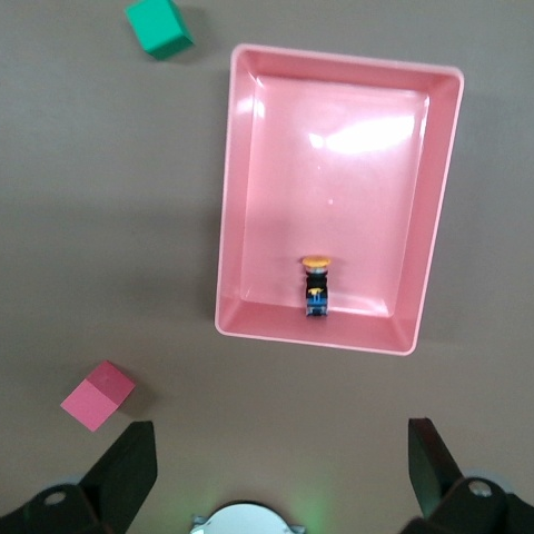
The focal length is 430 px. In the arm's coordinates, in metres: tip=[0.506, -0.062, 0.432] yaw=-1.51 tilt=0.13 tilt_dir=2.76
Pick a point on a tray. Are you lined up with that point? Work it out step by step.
Tray: pixel (329, 167)
Spot straight below the gripper: (316, 240)
Offset right in the image ≈ 0.019 m
Offset up in the image ≈ 0.096 m
Image right, in the arm's axes = (cos(yaw), sin(yaw)) = (cos(-1.51), sin(-1.51)) = (0.061, -0.998)
Image up, in the arm's axes = (-sin(yaw), cos(yaw)) = (0.998, 0.061)
Move = offset right · image right + offset up · image up = 0.019 · (0.061, -0.998) + 0.096 · (0.998, 0.061) = (0.097, -0.013) m
Goal = tip + move = (0.506, -0.062) + (0.097, -0.013) = (0.603, -0.075) m
Length of the move = √(0.097² + (-0.013)²) = 0.098 m
Lined up (within 0.02 m)? 0.098 ≥ 0.02, so no
